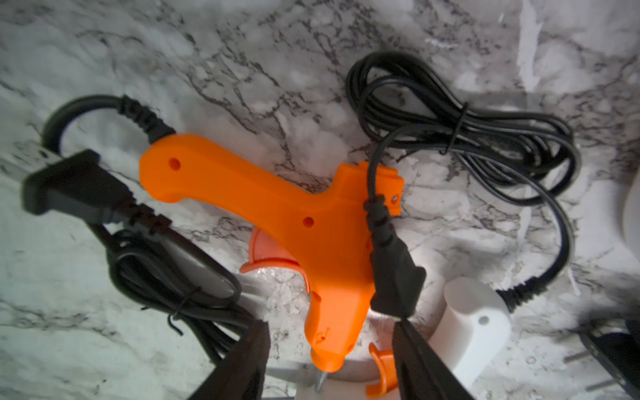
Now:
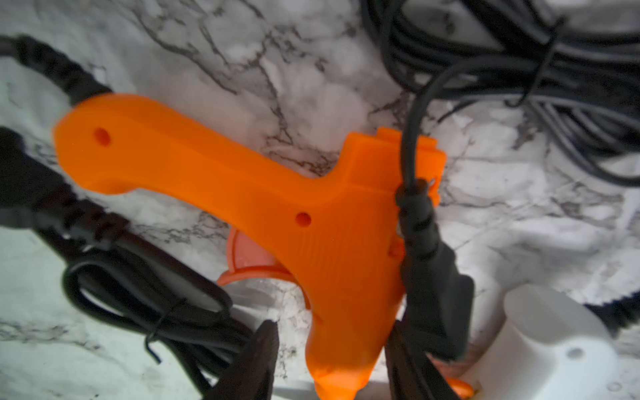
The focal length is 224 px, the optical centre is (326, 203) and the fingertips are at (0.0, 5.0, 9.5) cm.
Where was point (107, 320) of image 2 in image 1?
[139, 301]
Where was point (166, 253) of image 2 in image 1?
[197, 247]
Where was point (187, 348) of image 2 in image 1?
[203, 326]
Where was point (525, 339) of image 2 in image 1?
[455, 313]
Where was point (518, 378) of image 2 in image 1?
[452, 344]
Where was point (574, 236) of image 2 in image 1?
[491, 242]
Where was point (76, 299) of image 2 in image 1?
[118, 283]
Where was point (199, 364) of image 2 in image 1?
[211, 340]
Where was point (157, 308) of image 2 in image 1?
[180, 293]
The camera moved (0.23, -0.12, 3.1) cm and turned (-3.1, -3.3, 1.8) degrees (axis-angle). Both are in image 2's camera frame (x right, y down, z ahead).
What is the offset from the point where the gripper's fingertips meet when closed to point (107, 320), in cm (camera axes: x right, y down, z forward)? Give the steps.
In image 1: (139, 301)
Lens distortion: small
With the camera's turn undone = (139, 301) rotated by (3.1, 3.3, -1.8) degrees = (166, 288)
Disparity in x = 166 - 107 = 59 px
Pixels from centre = 166 - 326 = -160 px
Depth = (focal length × move right - pixels from centre × move ahead) / disparity = (224 × 0.23 - (-160) × 3.1) / 59 = (51.52 - (-496)) / 59 = 547.52 / 59 = 9.3 cm
Right of the camera ≈ -9.1 cm
Down from the camera ≈ 4.5 cm
Offset = (right, down, depth) - fingertips = (-9.1, 4.5, 9.3) - (0.0, 5.0, 9.5) = (-9.1, -0.5, -0.2) cm
If I closed now, would that point be between the fingertips? no
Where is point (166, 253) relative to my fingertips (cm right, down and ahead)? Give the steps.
In image 1: (197, 247)
Lens distortion: small
With the camera's turn undone = (197, 247) rotated by (3.1, 3.3, -1.8) degrees = (216, 237)
Disparity in x = 216 - 166 = 50 px
Pixels from centre = 216 - 326 = -110 px
Depth = (focal length × move right - pixels from centre × move ahead) / disparity = (224 × 0.23 - (-110) × 3.1) / 50 = (51.52 - (-341)) / 50 = 392.52 / 50 = 7.9 cm
Right of the camera ≈ -5.6 cm
Down from the camera ≈ 1.6 cm
Offset = (right, down, depth) - fingertips = (-5.6, 1.6, 7.9) - (0.0, 5.0, 9.5) = (-5.6, -3.4, -1.6) cm
If I closed now, would that point be between the fingertips? no
